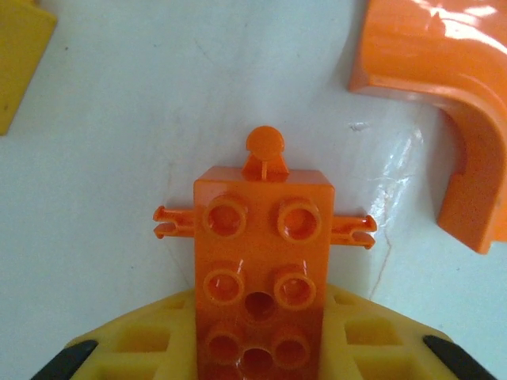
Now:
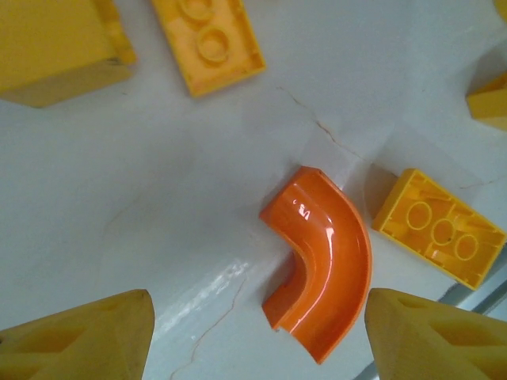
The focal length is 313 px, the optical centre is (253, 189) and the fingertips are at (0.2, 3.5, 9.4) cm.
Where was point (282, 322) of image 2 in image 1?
[494, 229]
